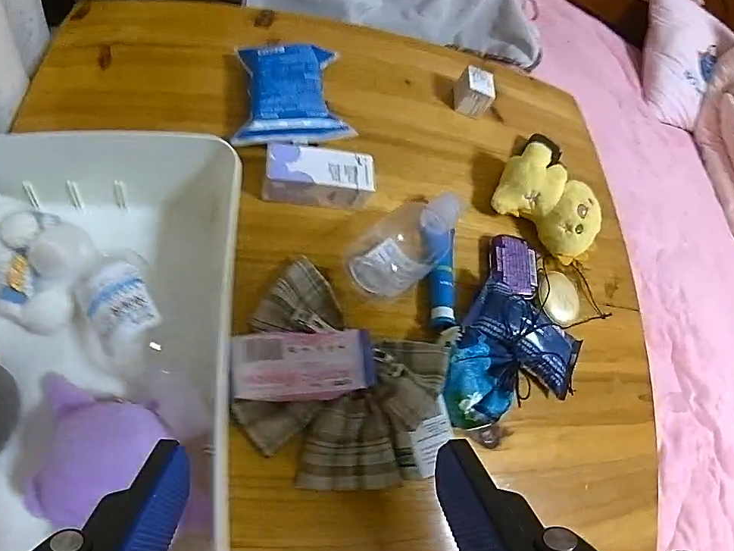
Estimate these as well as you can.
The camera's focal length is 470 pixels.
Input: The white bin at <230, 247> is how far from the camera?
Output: Roughly 24.2 centimeters.
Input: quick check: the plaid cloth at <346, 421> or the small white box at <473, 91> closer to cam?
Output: Looks like the plaid cloth.
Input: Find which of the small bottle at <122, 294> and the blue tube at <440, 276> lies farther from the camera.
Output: My answer is the blue tube.
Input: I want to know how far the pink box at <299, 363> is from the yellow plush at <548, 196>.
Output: approx 27.2 centimeters
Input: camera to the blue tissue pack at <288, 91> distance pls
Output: Maybe 34.0 centimeters.
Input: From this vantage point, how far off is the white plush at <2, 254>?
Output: Roughly 24.9 centimeters from the viewpoint.
